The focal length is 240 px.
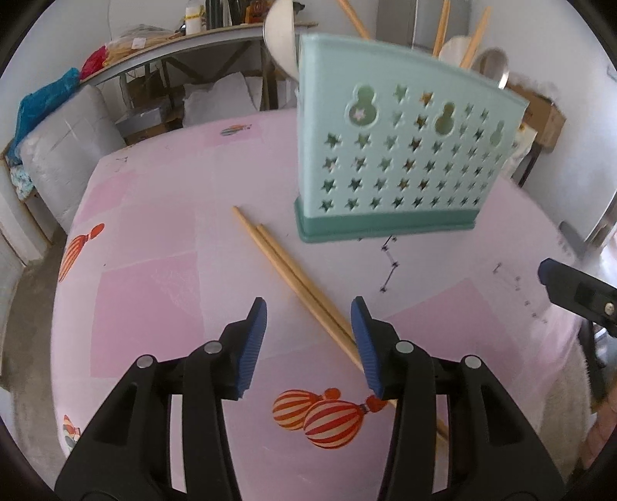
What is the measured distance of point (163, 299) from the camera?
140 mm

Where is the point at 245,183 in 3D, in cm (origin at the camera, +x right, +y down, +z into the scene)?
(-6.6, -6.4, 23.3)

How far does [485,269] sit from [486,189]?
74mm

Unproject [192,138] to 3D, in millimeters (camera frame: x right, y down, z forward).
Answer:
(-190, -172, 321)

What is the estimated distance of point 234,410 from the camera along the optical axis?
0.324 ft

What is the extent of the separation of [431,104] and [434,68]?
2.4cm

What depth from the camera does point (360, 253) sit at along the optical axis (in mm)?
176

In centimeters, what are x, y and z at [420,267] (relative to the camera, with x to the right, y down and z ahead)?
(8.5, 1.7, 16.9)

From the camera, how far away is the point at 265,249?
170mm

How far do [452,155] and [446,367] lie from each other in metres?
0.143

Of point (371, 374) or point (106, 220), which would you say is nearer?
point (371, 374)

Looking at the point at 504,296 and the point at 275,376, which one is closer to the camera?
the point at 275,376

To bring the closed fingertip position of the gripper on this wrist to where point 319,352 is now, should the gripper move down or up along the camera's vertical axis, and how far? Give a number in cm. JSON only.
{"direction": "down", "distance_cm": 2.6}

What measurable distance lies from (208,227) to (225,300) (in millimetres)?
74

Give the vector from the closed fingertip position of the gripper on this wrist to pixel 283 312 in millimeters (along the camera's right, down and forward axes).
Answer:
(-16, 7, 11)

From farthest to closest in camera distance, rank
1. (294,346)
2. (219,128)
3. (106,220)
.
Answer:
1. (219,128)
2. (106,220)
3. (294,346)

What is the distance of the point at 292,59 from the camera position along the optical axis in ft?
0.330

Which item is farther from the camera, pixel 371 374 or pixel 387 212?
pixel 387 212

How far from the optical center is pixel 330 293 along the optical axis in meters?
0.153

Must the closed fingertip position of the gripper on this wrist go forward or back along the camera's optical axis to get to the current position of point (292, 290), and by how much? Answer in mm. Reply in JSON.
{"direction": "forward", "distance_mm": 22}

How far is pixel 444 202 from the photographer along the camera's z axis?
0.574 feet

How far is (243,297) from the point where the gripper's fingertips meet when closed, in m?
0.046

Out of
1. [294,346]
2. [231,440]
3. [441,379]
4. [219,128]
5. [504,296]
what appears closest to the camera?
[441,379]

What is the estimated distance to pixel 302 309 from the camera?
14.4cm

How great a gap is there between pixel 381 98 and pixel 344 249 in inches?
4.34

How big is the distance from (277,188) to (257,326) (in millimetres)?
160

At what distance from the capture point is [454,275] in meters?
0.164
